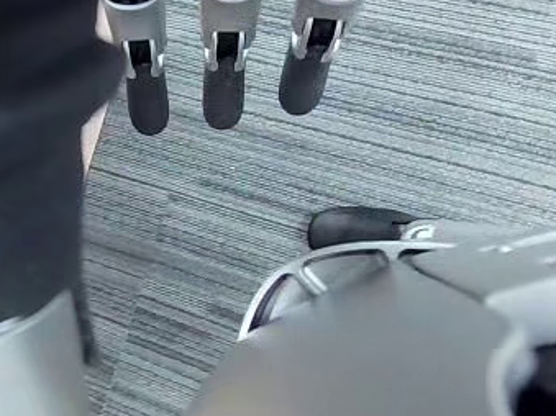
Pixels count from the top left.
[INFO] farthest of pixel 537,307 and the carpet at 510,36: the carpet at 510,36
[INFO] pixel 309,148 compared to pixel 317,302, nearer: pixel 317,302
[INFO] pixel 209,303 depth from viewpoint: 58.6 centimetres
[INFO] sensor-to-pixel 507,48 distance: 60.2 centimetres
[INFO] line length pixel 197,239 to the carpet at 510,36: 39.8 centimetres
[INFO] distance camera to pixel 197,239: 59.2 centimetres
